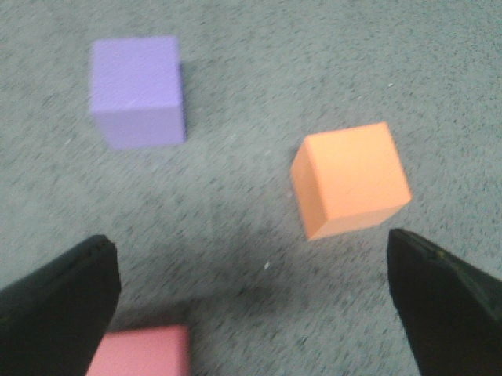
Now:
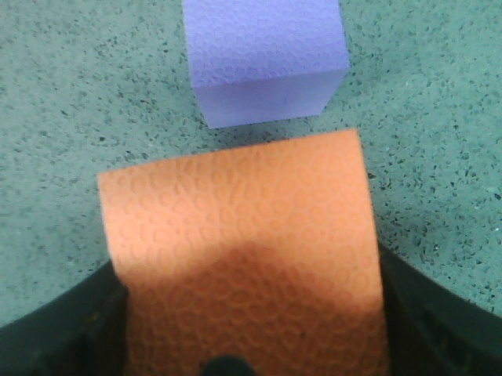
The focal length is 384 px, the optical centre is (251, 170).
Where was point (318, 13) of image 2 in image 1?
[163, 80]
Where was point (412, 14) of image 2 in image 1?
[244, 90]
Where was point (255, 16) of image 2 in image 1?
[129, 80]
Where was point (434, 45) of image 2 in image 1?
[255, 107]
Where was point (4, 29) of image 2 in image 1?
out of view
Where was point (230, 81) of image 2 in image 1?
[112, 110]
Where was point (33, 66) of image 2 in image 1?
out of view
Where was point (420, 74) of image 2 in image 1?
[246, 123]
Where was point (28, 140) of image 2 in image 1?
out of view
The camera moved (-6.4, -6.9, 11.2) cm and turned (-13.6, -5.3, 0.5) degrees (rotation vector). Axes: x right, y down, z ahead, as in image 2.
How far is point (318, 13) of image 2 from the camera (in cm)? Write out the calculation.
Same point in image 1: (163, 80)
Lens distortion: small
Corrected for the turn = (163, 80) rotated by (13.6, 5.3, -0.5) degrees = (192, -21)
Shift in x = 192 − 318 = -126 px
Pixels from centre = 192 − 251 = -59 px
Depth = (focal length × move right − pixels from centre × move ahead) ÷ shift = (384 × (-6.4) − (-59) × 11.2) ÷ (-126) = (-2457.6 − (-660.8)) ÷ (-126) = -1796.8 ÷ (-126) = 14.3 cm
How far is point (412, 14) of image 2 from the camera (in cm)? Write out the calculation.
Same point in image 1: (244, 90)
Lens distortion: small
Corrected for the turn = (244, 90) rotated by (13.6, 5.3, -0.5) degrees = (279, -13)
Shift in x = 279 − 412 = -133 px
Pixels from centre = 279 − 251 = 28 px
Depth = (focal length × move right − pixels from centre × move ahead) ÷ shift = (384 × (-6.4) − 28 × 11.2) ÷ (-133) = (-2457.6 − 313.6) ÷ (-133) = -2771.2 ÷ (-133) = 20.8 cm
